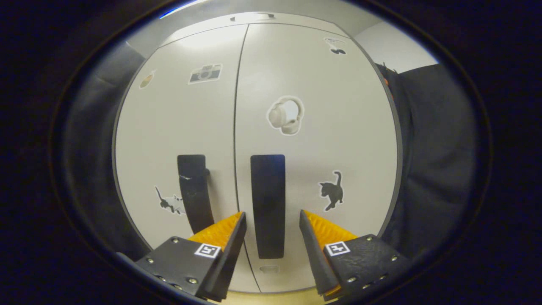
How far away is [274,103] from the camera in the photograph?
0.155 meters

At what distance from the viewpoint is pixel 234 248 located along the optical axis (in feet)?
0.270

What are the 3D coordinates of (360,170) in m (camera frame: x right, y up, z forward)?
(0.123, -0.024, 0.159)

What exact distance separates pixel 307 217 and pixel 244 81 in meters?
0.203

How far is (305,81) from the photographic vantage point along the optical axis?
15.7 centimetres

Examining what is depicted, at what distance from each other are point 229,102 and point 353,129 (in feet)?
0.556

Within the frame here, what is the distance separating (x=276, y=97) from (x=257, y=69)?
0.203ft

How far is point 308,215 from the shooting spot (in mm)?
130

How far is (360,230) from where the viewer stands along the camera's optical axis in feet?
0.525

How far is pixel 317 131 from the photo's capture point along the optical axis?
0.157 meters

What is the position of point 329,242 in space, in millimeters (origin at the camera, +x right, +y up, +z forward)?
(43, -75, 75)

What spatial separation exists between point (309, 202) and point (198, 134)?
16.9 centimetres

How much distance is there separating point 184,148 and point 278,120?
12.6cm

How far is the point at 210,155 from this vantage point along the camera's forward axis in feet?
0.495

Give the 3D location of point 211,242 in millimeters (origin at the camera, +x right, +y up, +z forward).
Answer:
(-47, -76, 77)

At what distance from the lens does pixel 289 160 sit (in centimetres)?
15.5

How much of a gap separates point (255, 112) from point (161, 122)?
14.9 cm

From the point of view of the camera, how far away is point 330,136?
15.8 cm
